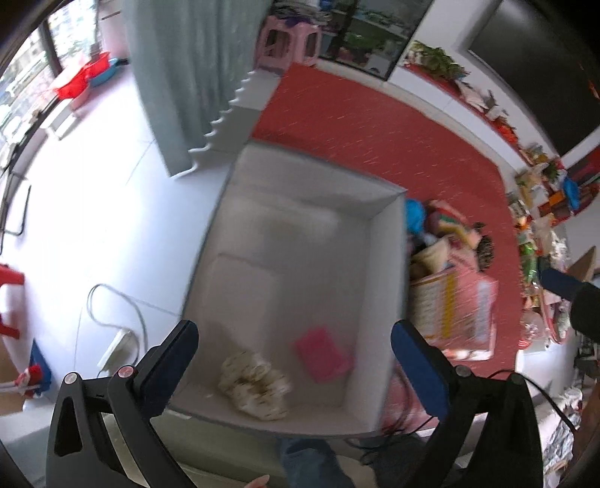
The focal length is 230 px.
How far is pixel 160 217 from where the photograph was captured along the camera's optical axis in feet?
2.668

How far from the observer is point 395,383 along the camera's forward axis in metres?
0.276

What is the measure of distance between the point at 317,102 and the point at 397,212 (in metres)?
0.317

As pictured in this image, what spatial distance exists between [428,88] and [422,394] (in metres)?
2.082

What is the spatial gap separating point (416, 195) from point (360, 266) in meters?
0.199

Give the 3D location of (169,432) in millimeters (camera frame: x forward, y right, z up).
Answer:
(396, -321, -451)

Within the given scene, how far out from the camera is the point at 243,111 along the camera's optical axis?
3.451 ft

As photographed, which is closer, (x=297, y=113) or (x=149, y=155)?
(x=297, y=113)

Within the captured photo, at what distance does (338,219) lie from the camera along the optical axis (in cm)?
32.6

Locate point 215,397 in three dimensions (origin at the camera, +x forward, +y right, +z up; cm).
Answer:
(20.3, -8.5, -15.1)

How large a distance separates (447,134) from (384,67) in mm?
1349

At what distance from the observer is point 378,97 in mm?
454

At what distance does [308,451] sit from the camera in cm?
36.1

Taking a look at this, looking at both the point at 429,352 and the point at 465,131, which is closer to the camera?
the point at 429,352

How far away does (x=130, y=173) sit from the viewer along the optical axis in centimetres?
84.2

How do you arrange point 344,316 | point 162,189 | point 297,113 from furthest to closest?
point 162,189, point 297,113, point 344,316

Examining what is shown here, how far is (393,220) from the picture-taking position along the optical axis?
0.257 meters

